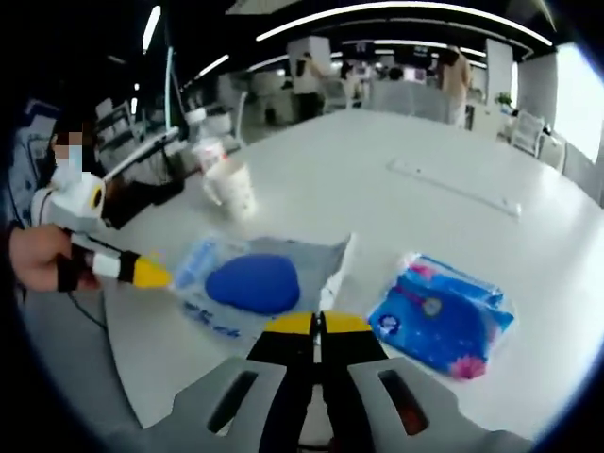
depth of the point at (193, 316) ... 176 millimetres
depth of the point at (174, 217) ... 338 millimetres
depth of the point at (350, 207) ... 287 millimetres
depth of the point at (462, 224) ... 227 millimetres
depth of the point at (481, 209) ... 240 millimetres
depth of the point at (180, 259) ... 248 millimetres
